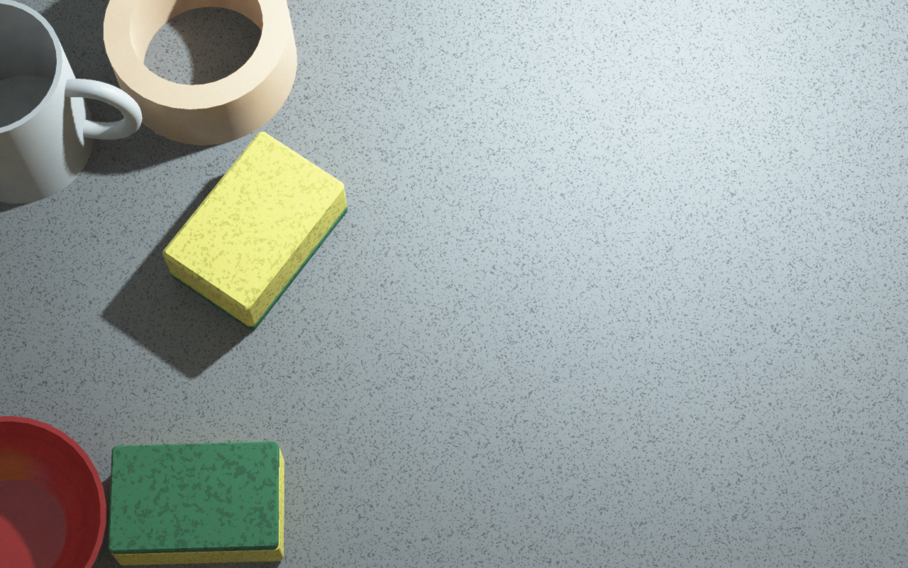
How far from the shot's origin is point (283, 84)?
1.137m

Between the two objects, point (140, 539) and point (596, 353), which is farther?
point (596, 353)

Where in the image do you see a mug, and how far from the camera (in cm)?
(59,119), 107.8 cm

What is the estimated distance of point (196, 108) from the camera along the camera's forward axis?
1.099m

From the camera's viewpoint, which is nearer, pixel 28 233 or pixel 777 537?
pixel 777 537

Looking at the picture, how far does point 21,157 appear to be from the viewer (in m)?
1.080

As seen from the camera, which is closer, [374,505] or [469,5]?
[374,505]

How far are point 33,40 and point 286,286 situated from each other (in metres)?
0.199

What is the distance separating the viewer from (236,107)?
1.110 meters

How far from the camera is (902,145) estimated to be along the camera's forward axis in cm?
113.7

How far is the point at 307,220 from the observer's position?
1.087m

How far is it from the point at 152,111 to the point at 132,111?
0.104ft

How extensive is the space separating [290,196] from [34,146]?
14.2 centimetres

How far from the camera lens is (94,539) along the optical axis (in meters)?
1.036

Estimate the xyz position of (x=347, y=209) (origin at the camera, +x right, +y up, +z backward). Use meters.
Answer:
(-0.061, 0.042, -1.125)

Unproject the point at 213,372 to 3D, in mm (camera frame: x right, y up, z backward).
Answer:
(-134, -49, -1095)

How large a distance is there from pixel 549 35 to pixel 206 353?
0.277 m

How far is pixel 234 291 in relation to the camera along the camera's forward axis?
1.073 meters
